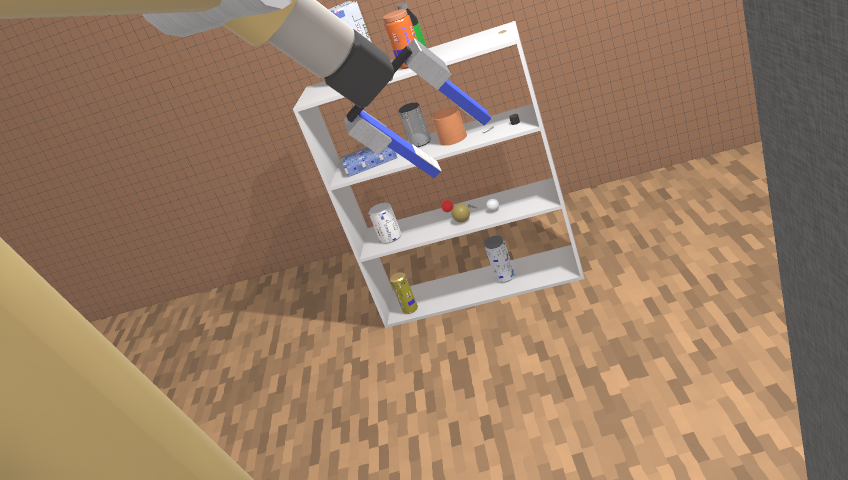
[request] How far does the spot at pixel (814, 309) lie from the point of view of this shot?
[reply] 0.54 m.
[request] What's the camera's distance to the spot at pixel (259, 17)?
[reply] 0.70 m.
[request] the spot at pixel (710, 462) or the spot at pixel (325, 363) nearer to camera
[reply] The spot at pixel (710, 462).
[request] Could you tell me how far apart the spot at pixel (710, 462) and the spot at pixel (814, 309) really are?
[reply] 1.23 m.
[request] Assess if the spot at pixel (285, 90) is at a larger distance from the camera than the spot at pixel (8, 457).
[reply] Yes.
[request] Can you tell how far the spot at pixel (735, 35) is from the camera?
[reply] 2.62 m.
[request] Straight-line distance, the spot at pixel (8, 457) to the spot at pixel (325, 363)?
[reply] 2.14 m.
